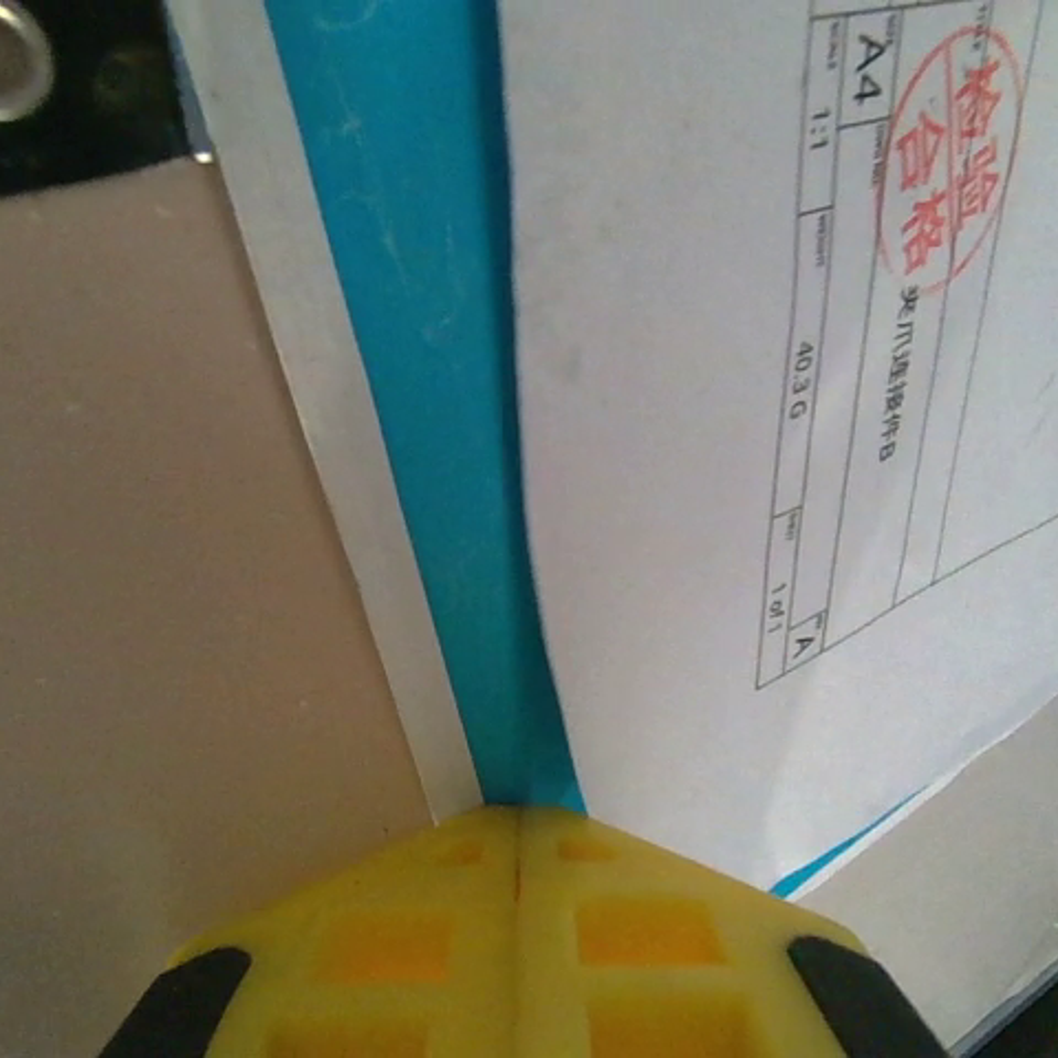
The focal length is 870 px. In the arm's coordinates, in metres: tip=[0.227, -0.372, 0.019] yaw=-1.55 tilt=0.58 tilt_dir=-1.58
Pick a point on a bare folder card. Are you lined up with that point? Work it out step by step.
Bare folder card: at (62, 574)
Going straight down, the gripper lands at: (511, 842)
Gap right in the image ≈ -0.035 m
Gap up in the image ≈ 0.045 m
Image right, in the arm's axes = (cos(yaw), sin(yaw)) = (cos(-1.55), sin(-1.55)) = (0.021, -1.000)
Image up, in the arm's axes = (-sin(yaw), cos(yaw)) = (1.000, 0.021)
Move = gap right · image right + gap up · image up = -0.035 · (0.021, -1.000) + 0.045 · (1.000, 0.021) = (0.044, 0.036) m
Goal = tip + move = (0.227, -0.372) + (0.044, 0.036) = (0.271, -0.336) m
Length of the move = √(0.044² + 0.036²) = 0.057 m
Lined up (within 0.02 m)? 0.057 ≥ 0.02, so no
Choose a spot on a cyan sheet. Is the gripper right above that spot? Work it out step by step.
Cyan sheet: at (437, 329)
Going straight down, the gripper lands at: (511, 842)
Gap right in the image ≈ -0.006 m
Gap up in the image ≈ 0.057 m
Image right, in the arm's axes = (cos(yaw), sin(yaw)) = (cos(-1.55), sin(-1.55)) = (0.021, -1.000)
Image up, in the arm's axes = (-sin(yaw), cos(yaw)) = (1.000, 0.021)
Move = gap right · image right + gap up · image up = -0.006 · (0.021, -1.000) + 0.057 · (1.000, 0.021) = (0.057, 0.007) m
Goal = tip + move = (0.227, -0.372) + (0.057, 0.007) = (0.284, -0.365) m
Length of the move = √(0.057² + 0.007²) = 0.057 m
Lined up (within 0.02 m)? 0.057 ≥ 0.02, so no
